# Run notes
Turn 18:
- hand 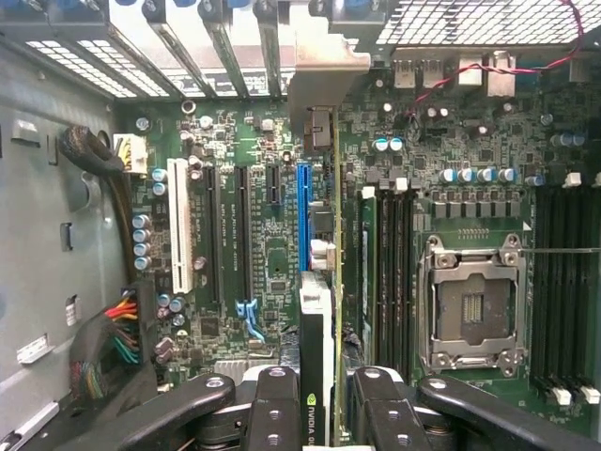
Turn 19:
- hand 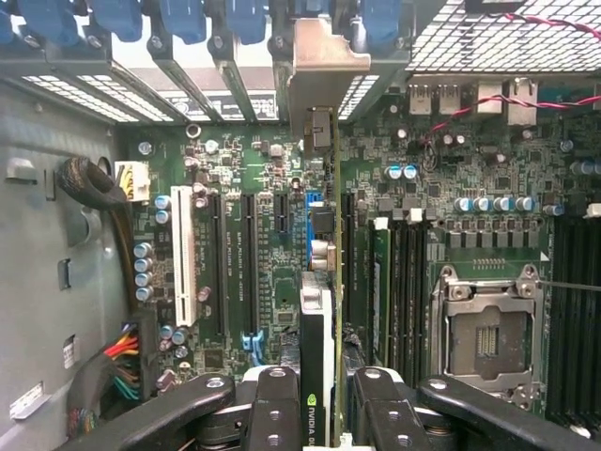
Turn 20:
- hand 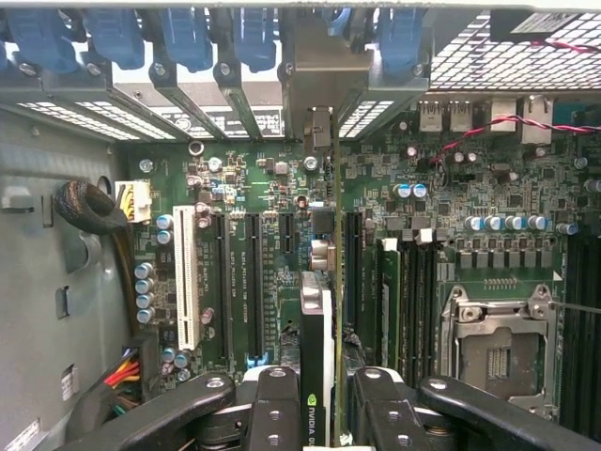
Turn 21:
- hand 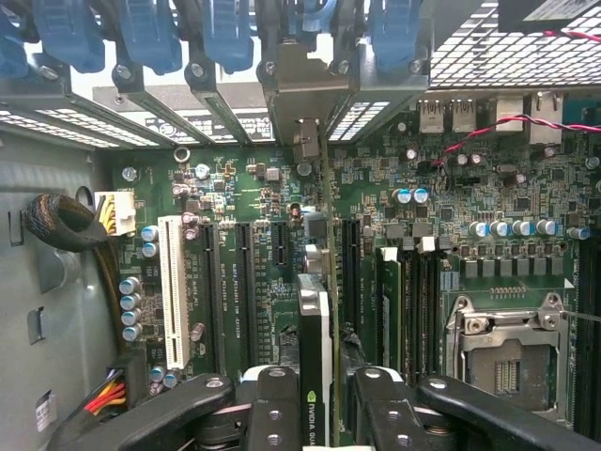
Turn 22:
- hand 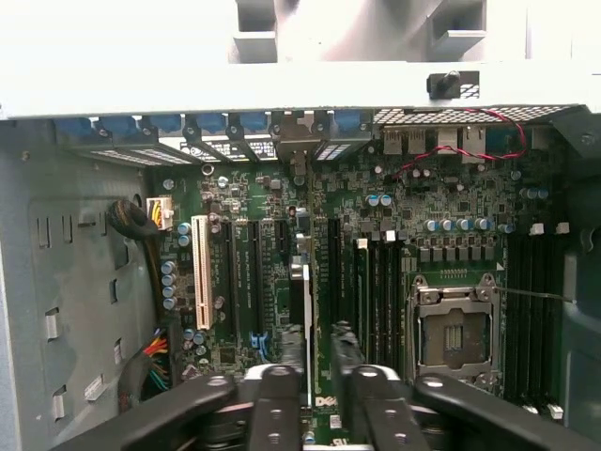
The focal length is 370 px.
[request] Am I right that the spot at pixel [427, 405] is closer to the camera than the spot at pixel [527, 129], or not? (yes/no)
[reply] yes
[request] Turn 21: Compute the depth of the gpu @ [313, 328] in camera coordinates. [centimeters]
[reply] about 11.5 cm
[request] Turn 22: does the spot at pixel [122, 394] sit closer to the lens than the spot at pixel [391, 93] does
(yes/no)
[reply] no
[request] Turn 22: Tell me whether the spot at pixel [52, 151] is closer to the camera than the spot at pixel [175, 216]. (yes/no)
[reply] yes
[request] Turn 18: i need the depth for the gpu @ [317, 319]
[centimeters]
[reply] about 12.4 cm
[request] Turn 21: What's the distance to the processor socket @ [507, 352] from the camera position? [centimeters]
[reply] about 22.2 cm
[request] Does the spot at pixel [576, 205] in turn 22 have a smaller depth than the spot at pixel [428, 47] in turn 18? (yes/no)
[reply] no
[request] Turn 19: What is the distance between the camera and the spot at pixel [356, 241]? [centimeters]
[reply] about 23.9 cm
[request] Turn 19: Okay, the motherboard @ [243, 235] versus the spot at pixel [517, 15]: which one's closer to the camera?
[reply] the spot at pixel [517, 15]
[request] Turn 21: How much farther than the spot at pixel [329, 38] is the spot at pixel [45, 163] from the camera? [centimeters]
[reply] about 6.2 cm
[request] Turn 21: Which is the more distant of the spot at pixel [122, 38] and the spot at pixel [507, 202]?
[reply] the spot at pixel [507, 202]
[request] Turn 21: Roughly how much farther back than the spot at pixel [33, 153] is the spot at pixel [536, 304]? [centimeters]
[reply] about 6.5 cm
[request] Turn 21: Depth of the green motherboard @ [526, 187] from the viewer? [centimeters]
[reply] about 21.7 cm
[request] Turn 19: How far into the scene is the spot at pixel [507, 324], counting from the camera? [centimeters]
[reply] about 24.4 cm
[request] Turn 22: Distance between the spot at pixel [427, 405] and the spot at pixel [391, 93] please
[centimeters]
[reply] about 10.3 cm
